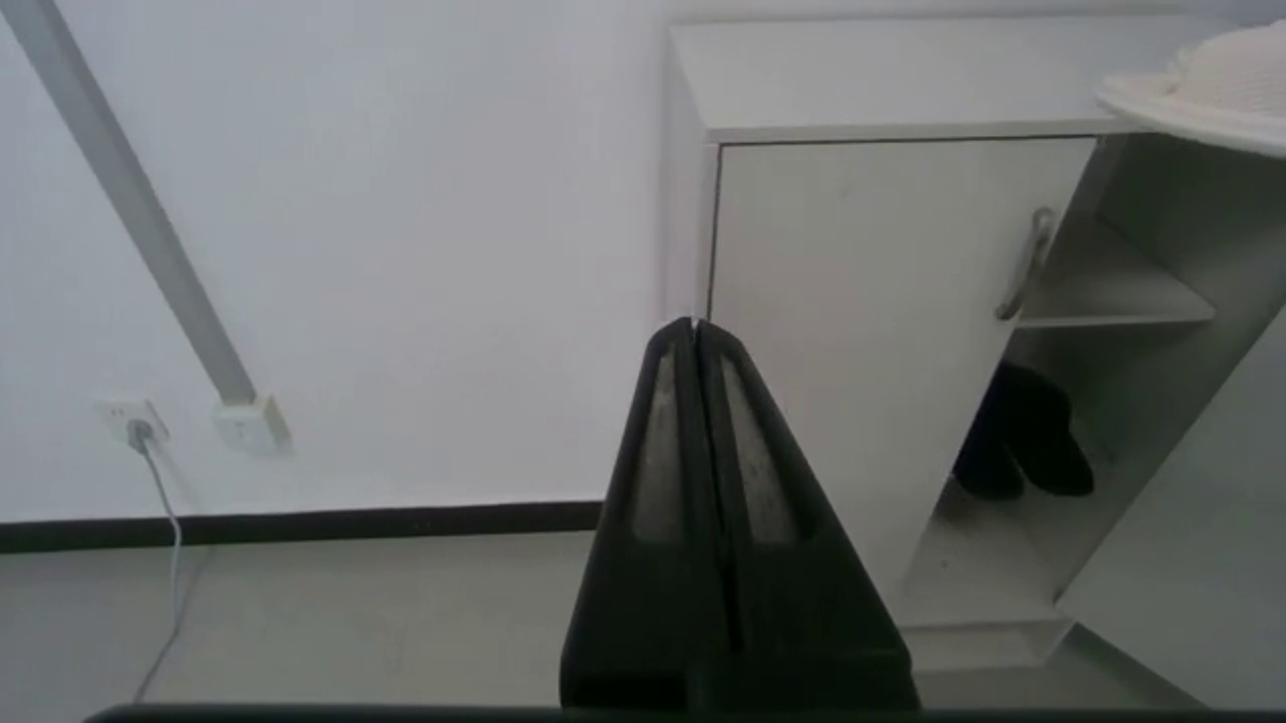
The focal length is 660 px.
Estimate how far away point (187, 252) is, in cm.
67.8
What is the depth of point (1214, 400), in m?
0.54
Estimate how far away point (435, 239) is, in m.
0.68
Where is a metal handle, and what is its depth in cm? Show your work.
Position in the image: (1037, 242)
Edges: (1006, 320), (1050, 209)
Span in the image = sqrt((1050 - 1006)**2 + (320 - 209)**2) = 119 px
True span ~ 8.0 cm
Depth = focal length * true span / span in the image = 660 * 8.0 / 119 = 44.4 cm
